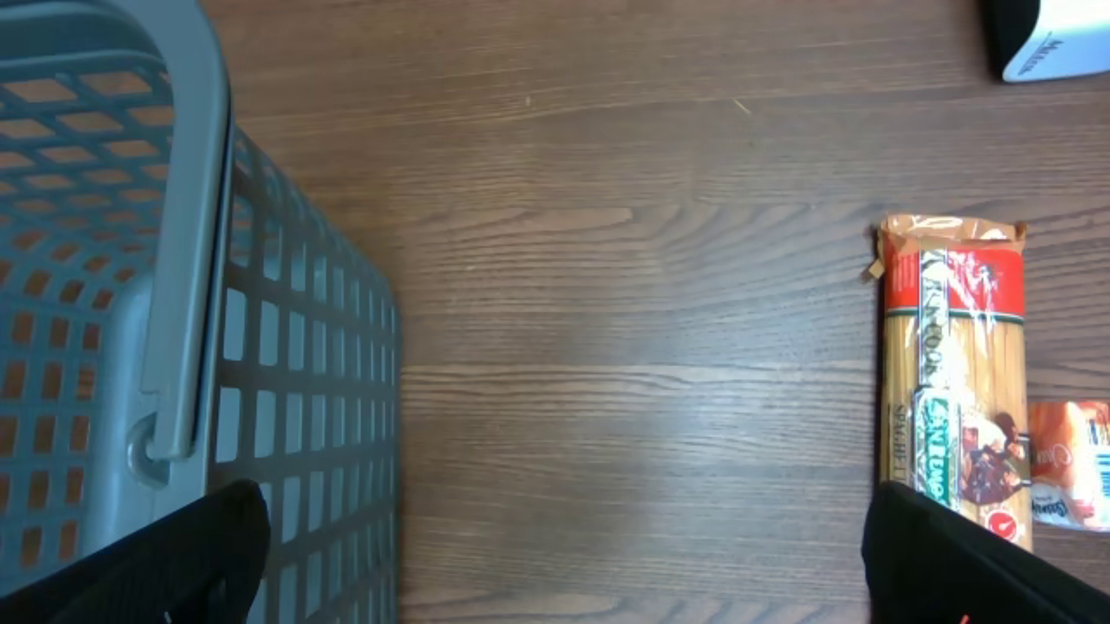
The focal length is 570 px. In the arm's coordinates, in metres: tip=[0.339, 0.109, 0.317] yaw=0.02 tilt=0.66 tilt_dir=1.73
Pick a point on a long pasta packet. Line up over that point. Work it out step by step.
Long pasta packet: at (954, 422)
Spot straight below the gripper: (604, 449)
Error right in the picture: about 0.225 m
Error up in the picture: about 0.019 m
Picture right, in the arm's axes = (cos(yaw), sin(yaw)) = (cos(0.02), sin(0.02)) = (1.000, 0.020)
Picture up, in the arm's axes = (-sin(yaw), cos(yaw)) = (-0.020, 1.000)
Move = error right * picture right + error up * picture up = 0.225 * (1.000, 0.020) + 0.019 * (-0.020, 1.000) = (0.225, 0.024) m
New position = tip + move = (0.339, 0.109) + (0.225, 0.024) = (0.564, 0.133) m
Length of the move = sqrt(0.225^2 + 0.024^2) = 0.226 m
Lined up already (within 0.02 m)? 0.226 >= 0.02, so no
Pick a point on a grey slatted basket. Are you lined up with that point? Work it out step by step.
Grey slatted basket: at (202, 331)
Spot straight below the gripper: (604, 449)
Error right in the picture: about -0.106 m
Error up in the picture: about 0.040 m
Picture right, in the arm's axes = (cos(yaw), sin(yaw)) = (cos(0.02), sin(0.02)) = (1.000, 0.020)
Picture up, in the arm's axes = (-sin(yaw), cos(yaw)) = (-0.020, 1.000)
Move = error right * picture right + error up * picture up = -0.106 * (1.000, 0.020) + 0.040 * (-0.020, 1.000) = (-0.107, 0.038) m
New position = tip + move = (0.339, 0.109) + (-0.107, 0.038) = (0.232, 0.147) m
Length of the move = sqrt((-0.107)^2 + 0.038^2) = 0.114 m
Lined up (within 0.02 m)? 0.114 >= 0.02, so no
